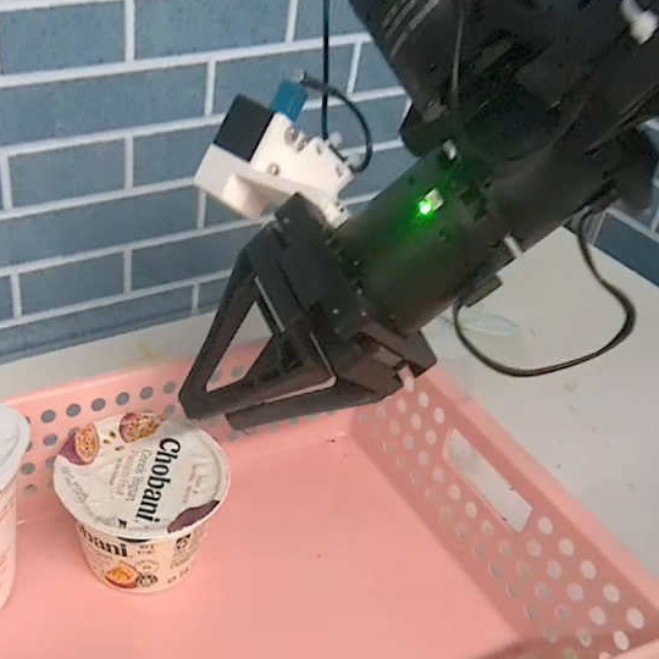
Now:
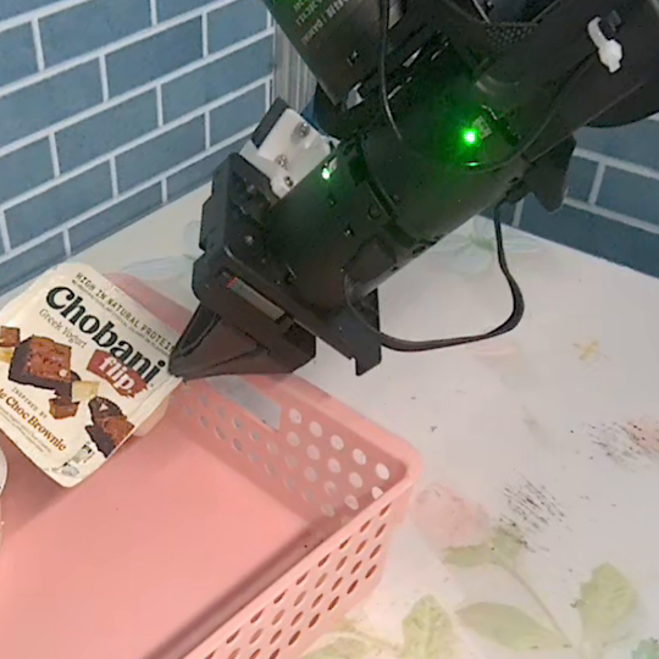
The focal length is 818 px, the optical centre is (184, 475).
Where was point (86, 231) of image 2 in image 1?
hidden
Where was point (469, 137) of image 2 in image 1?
moved
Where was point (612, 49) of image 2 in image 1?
moved
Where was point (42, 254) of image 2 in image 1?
hidden
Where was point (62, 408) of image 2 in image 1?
moved
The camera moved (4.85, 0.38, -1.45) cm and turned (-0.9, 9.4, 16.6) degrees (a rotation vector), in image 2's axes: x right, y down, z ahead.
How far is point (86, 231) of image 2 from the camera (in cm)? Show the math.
In image 1: hidden, so can't triangulate
Depth by eye ≈ 74.7 cm
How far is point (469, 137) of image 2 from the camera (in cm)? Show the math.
In image 1: it moved, so can't triangulate
Depth by eye ≈ 29.8 cm
